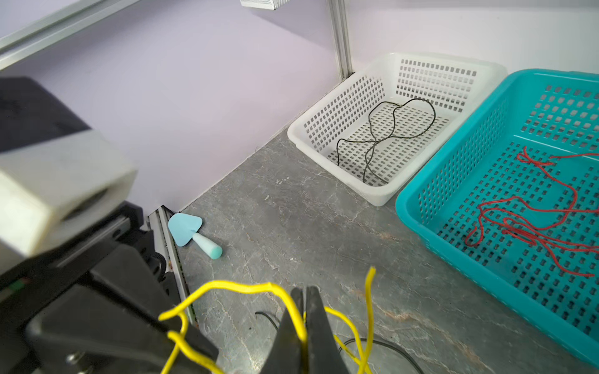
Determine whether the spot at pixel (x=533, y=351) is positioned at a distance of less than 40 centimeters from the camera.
yes
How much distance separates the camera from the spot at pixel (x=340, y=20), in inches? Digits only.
25.2
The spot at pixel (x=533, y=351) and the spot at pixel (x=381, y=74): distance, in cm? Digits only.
53.0
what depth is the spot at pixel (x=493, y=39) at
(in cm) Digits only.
41.1
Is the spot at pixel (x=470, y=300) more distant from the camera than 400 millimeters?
no
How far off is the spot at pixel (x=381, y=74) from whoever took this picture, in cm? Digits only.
53.5
